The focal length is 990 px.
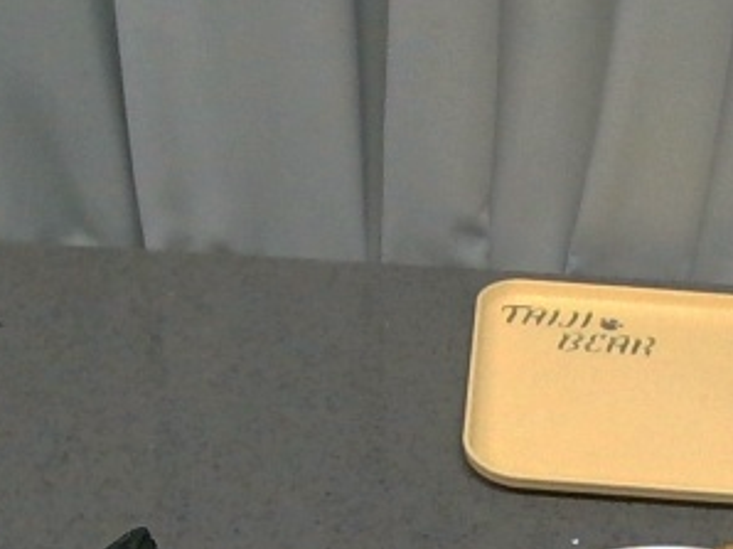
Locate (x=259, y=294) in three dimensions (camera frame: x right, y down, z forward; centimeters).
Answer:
(-7.7, 1.6, 73.9)

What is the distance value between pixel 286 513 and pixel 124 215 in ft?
1.173

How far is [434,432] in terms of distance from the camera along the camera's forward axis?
57.8 cm

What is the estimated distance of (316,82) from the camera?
70.9 centimetres

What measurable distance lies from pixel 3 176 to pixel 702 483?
55.1 centimetres

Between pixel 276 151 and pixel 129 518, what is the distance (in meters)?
0.317

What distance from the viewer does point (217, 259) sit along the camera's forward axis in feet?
2.600

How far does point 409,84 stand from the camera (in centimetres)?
69.2

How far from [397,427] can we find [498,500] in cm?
8.8

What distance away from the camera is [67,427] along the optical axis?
59.0 centimetres

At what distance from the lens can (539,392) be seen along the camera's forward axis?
24.03 inches

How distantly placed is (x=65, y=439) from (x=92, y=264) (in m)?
0.232

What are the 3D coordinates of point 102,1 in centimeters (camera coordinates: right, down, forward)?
(-17.8, -18.4, 71.9)

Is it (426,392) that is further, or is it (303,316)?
(303,316)

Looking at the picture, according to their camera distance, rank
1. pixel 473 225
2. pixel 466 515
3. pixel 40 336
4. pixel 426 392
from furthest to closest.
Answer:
pixel 473 225 > pixel 40 336 > pixel 426 392 > pixel 466 515

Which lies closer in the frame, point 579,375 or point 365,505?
point 365,505

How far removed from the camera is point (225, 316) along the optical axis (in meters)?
0.708

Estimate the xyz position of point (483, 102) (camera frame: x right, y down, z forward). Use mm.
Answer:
(83, -119, 697)

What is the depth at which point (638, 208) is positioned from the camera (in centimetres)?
71.7

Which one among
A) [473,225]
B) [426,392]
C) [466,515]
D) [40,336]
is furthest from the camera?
[473,225]

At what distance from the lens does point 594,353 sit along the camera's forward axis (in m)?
0.653

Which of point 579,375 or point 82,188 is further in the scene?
point 82,188

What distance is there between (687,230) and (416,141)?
8.38 inches
